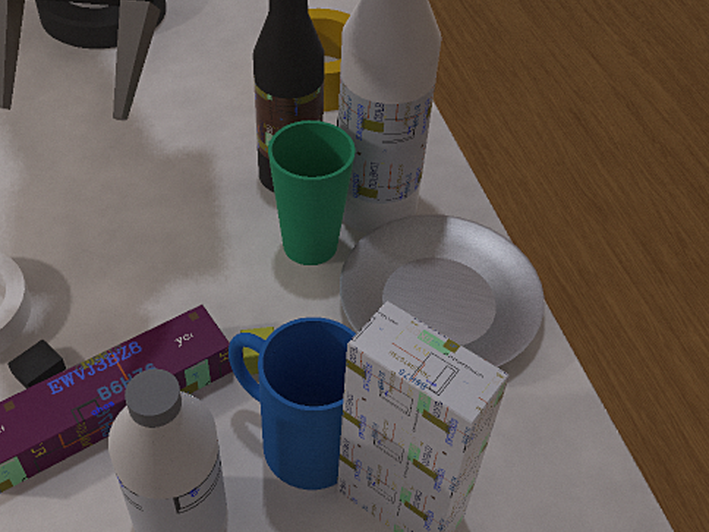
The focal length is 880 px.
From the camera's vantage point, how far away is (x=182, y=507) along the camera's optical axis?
0.533m

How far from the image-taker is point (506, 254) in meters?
0.761

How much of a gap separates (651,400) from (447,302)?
3.437ft

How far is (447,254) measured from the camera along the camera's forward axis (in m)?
0.771

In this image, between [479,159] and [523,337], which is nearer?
[523,337]

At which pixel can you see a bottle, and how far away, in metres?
[286, 54], 0.701 metres

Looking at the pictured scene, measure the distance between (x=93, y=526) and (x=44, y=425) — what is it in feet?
0.253

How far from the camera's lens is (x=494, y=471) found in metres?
0.648

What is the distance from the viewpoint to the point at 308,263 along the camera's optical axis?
0.760 m

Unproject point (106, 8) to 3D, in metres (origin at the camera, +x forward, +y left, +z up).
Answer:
(0.935, 0.268, 0.278)

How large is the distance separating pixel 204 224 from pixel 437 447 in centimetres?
36.4

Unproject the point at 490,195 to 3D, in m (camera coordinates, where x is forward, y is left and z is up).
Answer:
(1.974, -0.301, 0.157)

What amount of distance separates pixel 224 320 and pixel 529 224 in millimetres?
1301

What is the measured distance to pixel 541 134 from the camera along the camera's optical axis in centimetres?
211.5

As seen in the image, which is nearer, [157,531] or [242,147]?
[157,531]

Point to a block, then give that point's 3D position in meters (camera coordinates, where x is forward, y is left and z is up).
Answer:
(37, 364), at (0.670, 0.242, -0.075)

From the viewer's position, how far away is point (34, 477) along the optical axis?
0.627 m

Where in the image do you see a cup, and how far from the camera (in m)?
(311, 198), 0.688 m

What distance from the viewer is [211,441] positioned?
52.3 centimetres

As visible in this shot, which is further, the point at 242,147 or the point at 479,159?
the point at 479,159
